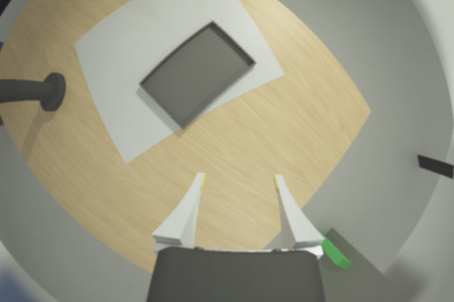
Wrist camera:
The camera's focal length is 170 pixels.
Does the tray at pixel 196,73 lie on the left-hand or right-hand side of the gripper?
Left.
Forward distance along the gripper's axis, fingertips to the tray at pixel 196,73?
Roughly 20.8 centimeters.
